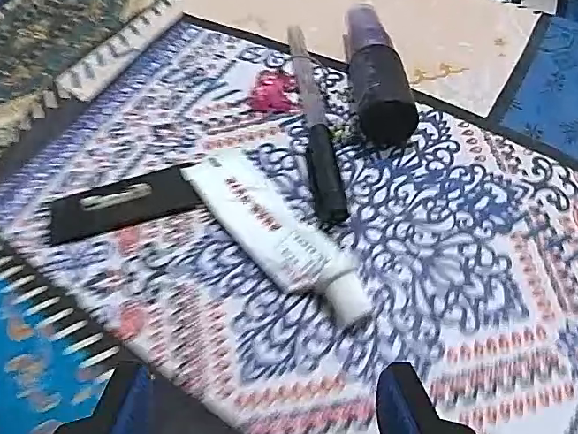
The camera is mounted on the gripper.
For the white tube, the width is 0.022m.
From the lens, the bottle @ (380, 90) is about 0.209m away.
